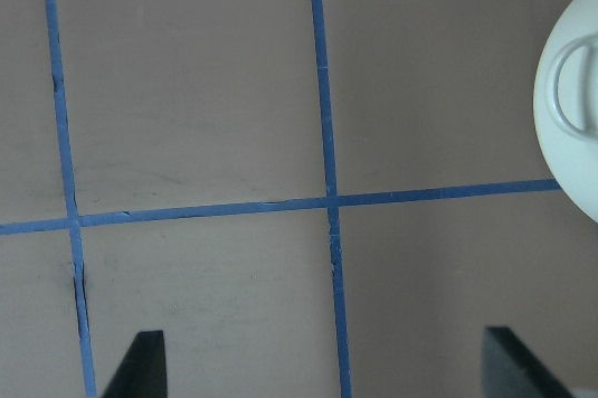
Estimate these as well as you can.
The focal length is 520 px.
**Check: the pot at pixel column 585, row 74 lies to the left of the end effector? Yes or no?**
no

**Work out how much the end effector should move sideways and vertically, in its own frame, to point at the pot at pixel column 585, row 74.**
right by 193 mm, then up by 92 mm

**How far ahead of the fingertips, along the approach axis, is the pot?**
about 196 mm

